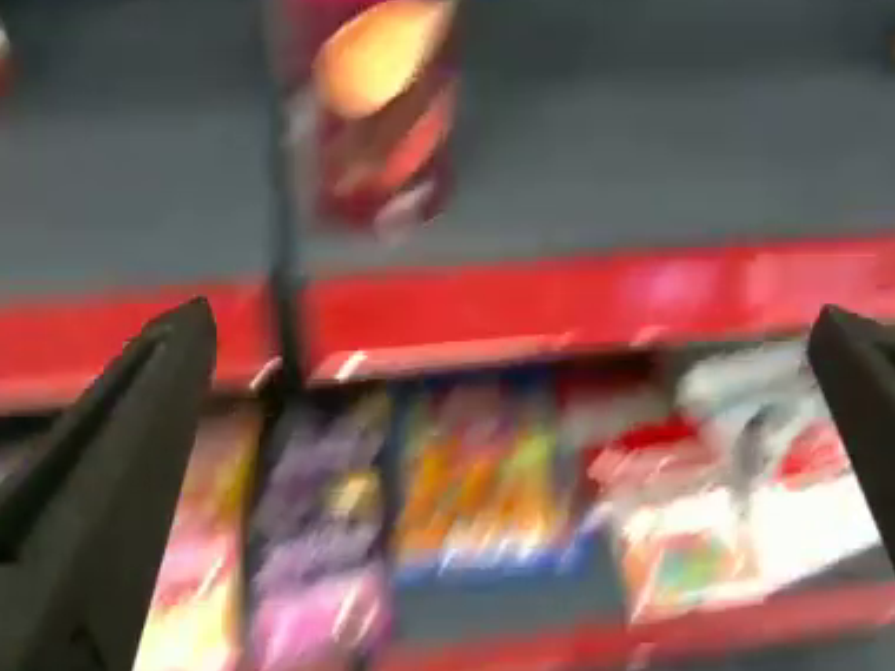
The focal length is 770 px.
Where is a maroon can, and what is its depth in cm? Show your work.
Position in the image: (380, 92)
Endpoints: (307, 78), (455, 78)
Size in pixels = 455 - 307 = 148 px
True size: about 5.7 cm
Distance = focal length * true size / size in pixels = 770 * 5.7 / 148 = 29.7 cm
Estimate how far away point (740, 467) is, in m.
0.712
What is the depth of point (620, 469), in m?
0.699
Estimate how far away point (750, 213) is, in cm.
35.0
